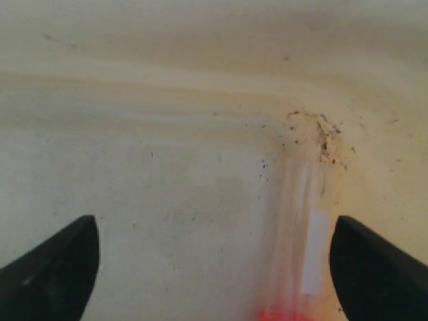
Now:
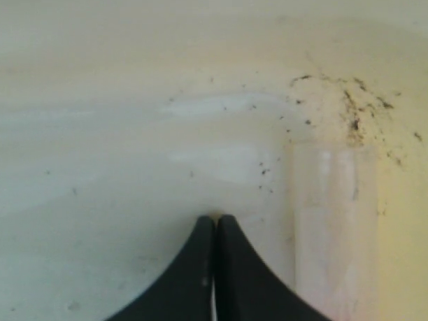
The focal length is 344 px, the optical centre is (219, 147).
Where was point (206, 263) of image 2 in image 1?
on the gripper
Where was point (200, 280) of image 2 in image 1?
on the gripper
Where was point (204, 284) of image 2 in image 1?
on the gripper
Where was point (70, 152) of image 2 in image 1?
[136, 155]
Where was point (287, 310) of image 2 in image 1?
on the gripper
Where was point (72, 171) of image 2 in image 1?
[136, 166]
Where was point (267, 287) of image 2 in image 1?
on the gripper
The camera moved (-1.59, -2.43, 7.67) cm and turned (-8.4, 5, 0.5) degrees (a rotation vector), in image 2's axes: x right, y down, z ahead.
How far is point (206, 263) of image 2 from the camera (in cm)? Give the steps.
In image 1: it moves with the camera, so can't triangulate
Estimated depth ≈ 8.6 cm
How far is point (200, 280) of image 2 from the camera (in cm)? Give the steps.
In image 1: it moves with the camera, so can't triangulate
Estimated depth ≈ 7.8 cm
